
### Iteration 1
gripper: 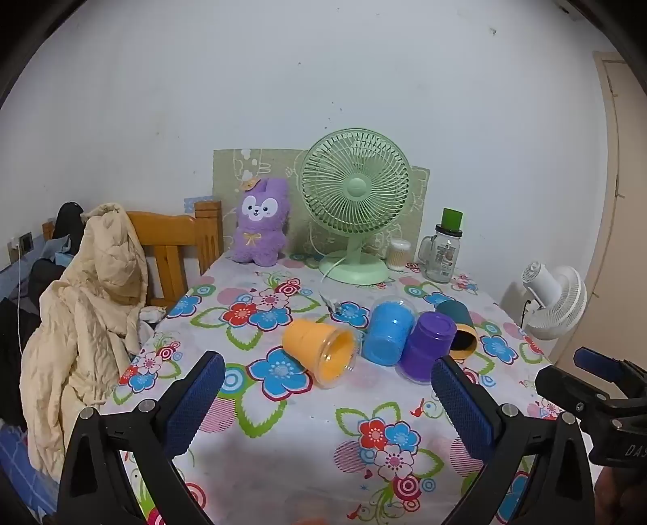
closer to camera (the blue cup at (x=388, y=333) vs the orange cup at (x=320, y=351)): The orange cup

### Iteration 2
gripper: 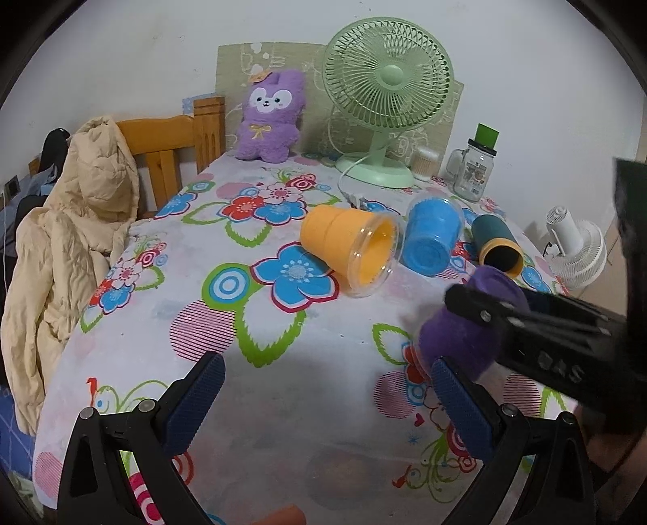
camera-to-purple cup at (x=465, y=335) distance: 13.8 centimeters
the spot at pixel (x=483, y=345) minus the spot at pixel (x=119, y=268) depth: -7.5 centimeters
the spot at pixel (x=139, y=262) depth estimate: 21.7 centimeters
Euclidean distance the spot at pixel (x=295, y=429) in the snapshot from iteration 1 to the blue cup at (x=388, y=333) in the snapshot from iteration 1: 16.6 centimeters
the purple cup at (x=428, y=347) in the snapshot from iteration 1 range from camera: 27.8 centimeters
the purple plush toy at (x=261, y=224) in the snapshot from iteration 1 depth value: 55.9 centimeters
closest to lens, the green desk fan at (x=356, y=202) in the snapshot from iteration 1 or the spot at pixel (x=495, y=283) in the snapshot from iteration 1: The green desk fan at (x=356, y=202) in the snapshot from iteration 1
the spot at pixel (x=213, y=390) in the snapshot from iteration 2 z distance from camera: 9.4 centimeters
